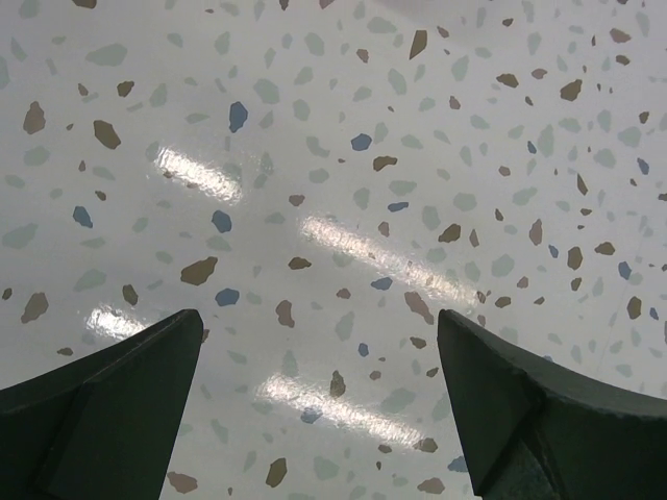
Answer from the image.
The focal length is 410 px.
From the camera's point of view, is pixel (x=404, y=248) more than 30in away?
No

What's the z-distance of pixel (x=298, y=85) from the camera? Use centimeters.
About 28.8cm

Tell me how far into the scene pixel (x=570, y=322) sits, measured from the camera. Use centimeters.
About 32.4cm

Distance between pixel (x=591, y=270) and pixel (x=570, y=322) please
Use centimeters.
About 4.7cm

